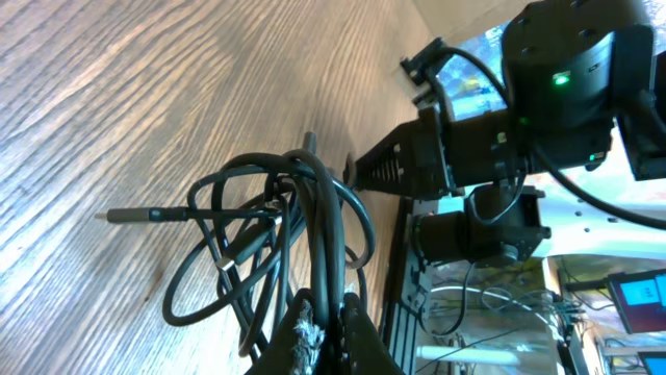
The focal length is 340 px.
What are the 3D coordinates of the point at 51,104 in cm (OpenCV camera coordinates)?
(-17.0, -5.0, 20.1)

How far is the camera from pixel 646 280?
3.980ft

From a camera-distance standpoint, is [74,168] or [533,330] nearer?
[74,168]

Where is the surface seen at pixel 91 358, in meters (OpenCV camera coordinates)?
(-0.138, 0.097, 0.190)

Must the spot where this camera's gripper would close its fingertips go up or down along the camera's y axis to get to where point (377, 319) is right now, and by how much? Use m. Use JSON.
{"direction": "down", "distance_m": 0.121}

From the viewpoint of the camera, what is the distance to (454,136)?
0.879 feet

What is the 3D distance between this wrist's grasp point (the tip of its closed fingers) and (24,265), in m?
0.182

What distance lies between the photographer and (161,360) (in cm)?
21.7

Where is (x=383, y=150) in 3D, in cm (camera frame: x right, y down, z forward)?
(4.4, -3.4, 30.4)

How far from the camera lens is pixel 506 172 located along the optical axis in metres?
0.256

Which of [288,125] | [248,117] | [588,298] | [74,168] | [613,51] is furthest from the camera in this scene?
[588,298]

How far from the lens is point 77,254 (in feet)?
0.641

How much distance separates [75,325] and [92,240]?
0.157 feet

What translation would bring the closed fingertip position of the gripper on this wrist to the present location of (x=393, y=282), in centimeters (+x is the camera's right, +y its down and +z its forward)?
(7.6, 8.5, 33.0)

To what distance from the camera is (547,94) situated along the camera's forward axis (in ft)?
0.653

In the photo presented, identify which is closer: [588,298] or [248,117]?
[248,117]

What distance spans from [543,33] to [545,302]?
4.328 ft

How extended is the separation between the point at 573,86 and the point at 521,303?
1276 mm

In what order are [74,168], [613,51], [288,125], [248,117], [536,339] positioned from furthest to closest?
1. [536,339]
2. [288,125]
3. [248,117]
4. [74,168]
5. [613,51]

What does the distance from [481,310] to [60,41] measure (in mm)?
1467

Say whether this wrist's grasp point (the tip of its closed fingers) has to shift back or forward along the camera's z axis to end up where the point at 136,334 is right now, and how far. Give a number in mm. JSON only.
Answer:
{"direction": "forward", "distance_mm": 114}

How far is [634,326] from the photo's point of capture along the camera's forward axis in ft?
4.388

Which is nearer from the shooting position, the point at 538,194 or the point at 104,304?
the point at 104,304

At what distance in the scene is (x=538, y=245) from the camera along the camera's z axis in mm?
350

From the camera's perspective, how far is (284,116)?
0.355 meters

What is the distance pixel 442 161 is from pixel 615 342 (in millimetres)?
2305

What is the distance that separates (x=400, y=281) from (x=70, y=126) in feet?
1.174
